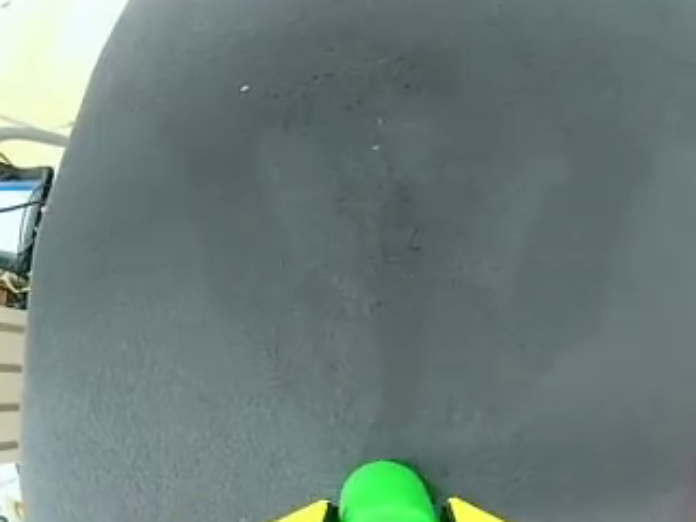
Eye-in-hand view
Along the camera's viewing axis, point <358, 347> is 5.3 inches out.
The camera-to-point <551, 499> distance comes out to 4.5 inches.
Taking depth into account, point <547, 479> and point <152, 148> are 7.3 inches apart.
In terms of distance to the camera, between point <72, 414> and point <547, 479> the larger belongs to point <72, 414>.
